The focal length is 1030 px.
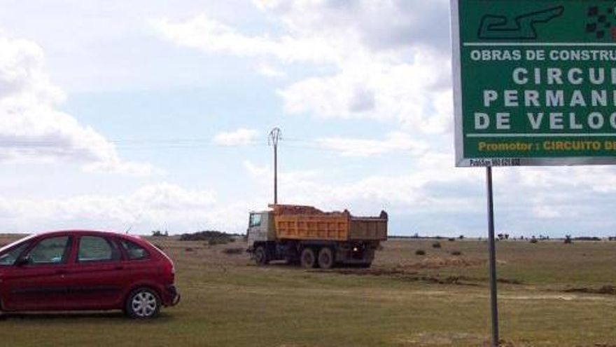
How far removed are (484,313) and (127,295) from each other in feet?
22.6

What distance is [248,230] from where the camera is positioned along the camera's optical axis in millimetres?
49000

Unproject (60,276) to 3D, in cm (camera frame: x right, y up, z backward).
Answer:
(-423, -176, -1764)

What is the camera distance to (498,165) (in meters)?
13.0

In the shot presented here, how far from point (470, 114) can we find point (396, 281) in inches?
868

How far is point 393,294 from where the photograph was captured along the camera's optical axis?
26.7m

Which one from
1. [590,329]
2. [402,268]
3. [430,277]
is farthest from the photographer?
[402,268]

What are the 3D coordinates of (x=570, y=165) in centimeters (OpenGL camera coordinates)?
(340, 11, -1336)

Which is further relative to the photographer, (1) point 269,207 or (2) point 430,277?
(1) point 269,207

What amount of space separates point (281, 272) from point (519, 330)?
24.0 m

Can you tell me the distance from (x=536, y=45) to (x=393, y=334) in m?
5.13

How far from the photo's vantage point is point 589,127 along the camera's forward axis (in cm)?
1333

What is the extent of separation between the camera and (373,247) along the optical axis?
44719mm

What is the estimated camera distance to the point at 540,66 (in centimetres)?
1312

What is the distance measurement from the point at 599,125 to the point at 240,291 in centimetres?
1425

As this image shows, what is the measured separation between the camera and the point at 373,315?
64.0 ft

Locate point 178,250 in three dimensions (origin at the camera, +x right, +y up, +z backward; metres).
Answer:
(-8.25, -4.89, -65.56)

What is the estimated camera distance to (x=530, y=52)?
43.0 feet

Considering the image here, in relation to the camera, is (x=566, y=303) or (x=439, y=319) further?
(x=566, y=303)

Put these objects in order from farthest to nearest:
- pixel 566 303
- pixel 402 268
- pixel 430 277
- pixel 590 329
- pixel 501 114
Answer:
pixel 402 268 → pixel 430 277 → pixel 566 303 → pixel 590 329 → pixel 501 114

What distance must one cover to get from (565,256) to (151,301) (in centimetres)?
4607

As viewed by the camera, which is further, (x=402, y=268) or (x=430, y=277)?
(x=402, y=268)

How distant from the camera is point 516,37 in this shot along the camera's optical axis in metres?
13.0
